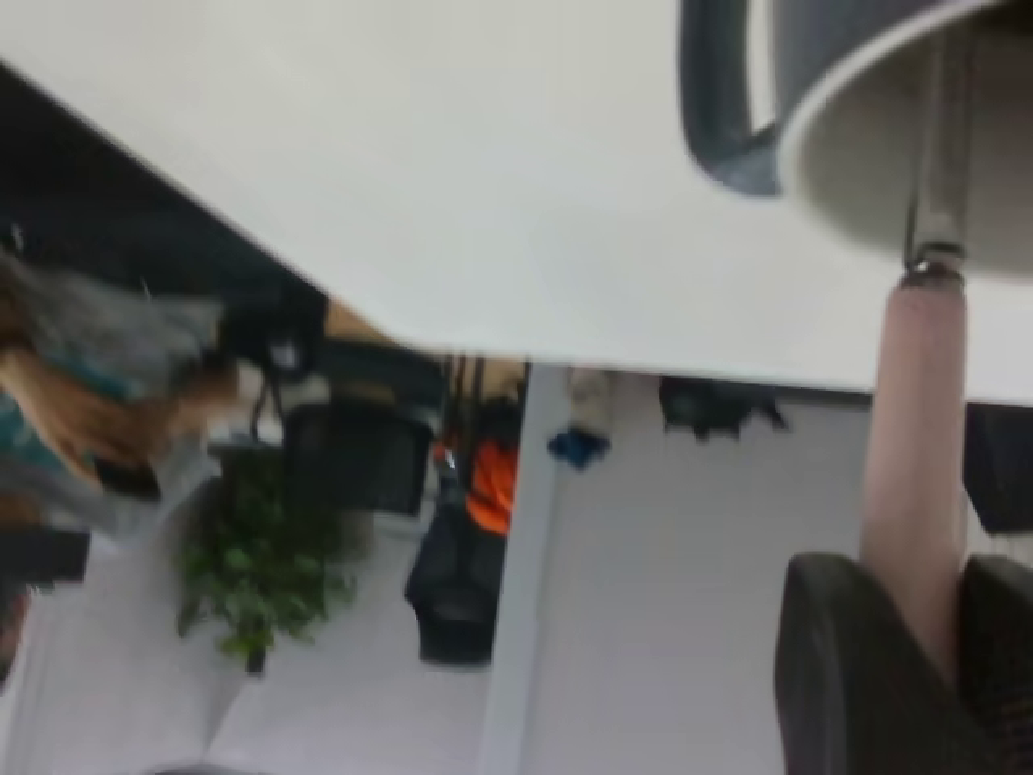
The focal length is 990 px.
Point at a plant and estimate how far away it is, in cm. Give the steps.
Location: (263, 569)
Opposite edges: (194, 526), (340, 603)
Apparent span = sqrt((340 - 194)^2 + (603 - 526)^2) = 165 px
True span ≈ 70.9 cm
Depth = focal length * true span / apparent span = 990 * 70.9 / 165 = 425.4 cm
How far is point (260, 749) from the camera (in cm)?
400.3
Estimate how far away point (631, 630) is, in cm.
136.0
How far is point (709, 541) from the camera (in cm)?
133.7
